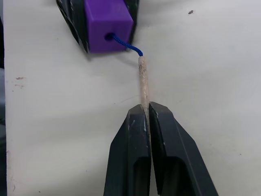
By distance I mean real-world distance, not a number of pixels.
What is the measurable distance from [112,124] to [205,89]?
0.075 meters

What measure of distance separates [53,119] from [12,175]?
0.035 meters

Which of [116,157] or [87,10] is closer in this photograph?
[116,157]

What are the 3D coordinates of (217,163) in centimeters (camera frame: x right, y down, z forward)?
(5.3, 4.0, 9.6)

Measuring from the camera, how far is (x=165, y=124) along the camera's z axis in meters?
0.072

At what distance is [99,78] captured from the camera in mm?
116

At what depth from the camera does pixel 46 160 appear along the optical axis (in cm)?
8.8

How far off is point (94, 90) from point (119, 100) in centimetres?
1.9

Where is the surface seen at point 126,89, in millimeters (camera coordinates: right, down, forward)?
(-3, -5, 113)

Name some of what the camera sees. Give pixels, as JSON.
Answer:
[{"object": "lace", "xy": [126, 43]}]

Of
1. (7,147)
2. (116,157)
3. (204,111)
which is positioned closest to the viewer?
(116,157)

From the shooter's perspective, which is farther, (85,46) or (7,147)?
(85,46)

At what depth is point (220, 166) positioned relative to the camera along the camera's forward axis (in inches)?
3.75

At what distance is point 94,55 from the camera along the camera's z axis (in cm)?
12.6

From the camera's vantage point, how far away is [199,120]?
10.8 centimetres

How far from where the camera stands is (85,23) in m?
0.109

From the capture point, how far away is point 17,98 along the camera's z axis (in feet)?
0.336
